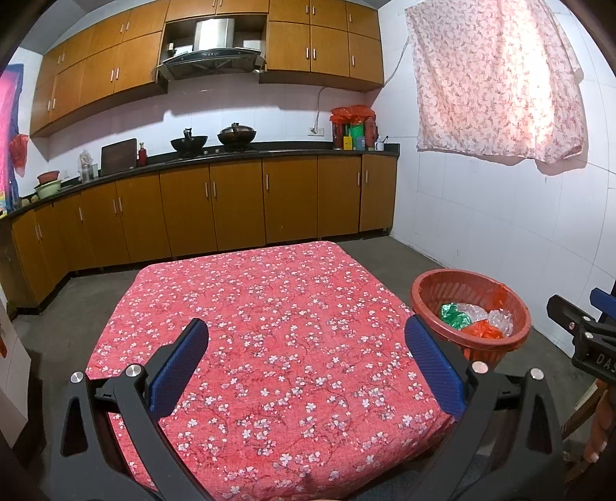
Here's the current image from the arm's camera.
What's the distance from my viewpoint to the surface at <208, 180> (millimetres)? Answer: 1518
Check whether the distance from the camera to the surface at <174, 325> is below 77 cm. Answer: yes
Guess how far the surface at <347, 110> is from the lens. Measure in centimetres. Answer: 200.5
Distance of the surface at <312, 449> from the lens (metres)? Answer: 0.169
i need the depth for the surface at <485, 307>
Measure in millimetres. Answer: 454
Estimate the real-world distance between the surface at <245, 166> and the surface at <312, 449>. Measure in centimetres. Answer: 166.1
